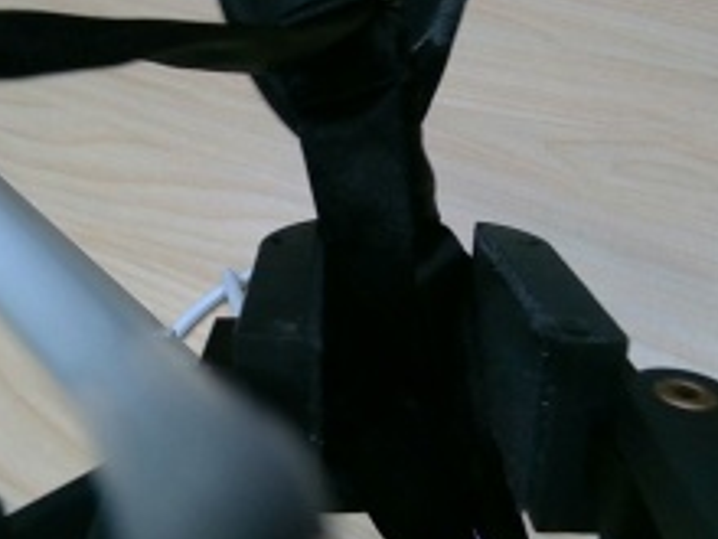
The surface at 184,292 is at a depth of 28.1 cm.
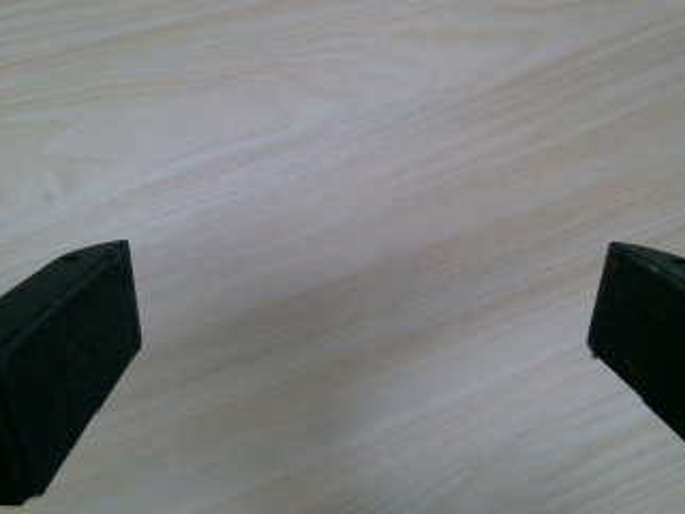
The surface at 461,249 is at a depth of 19.0 cm.
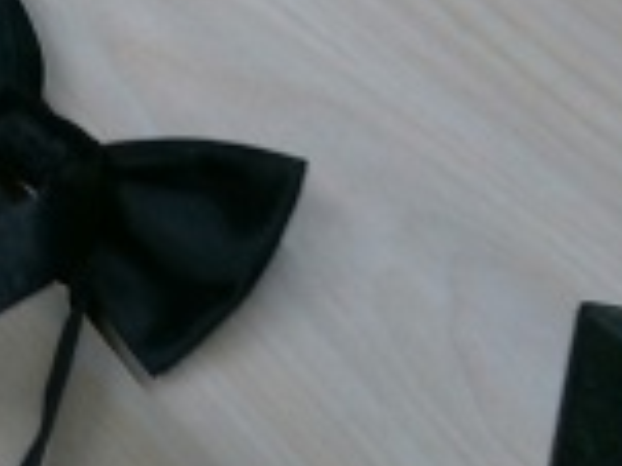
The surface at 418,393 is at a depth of 17.9 cm.
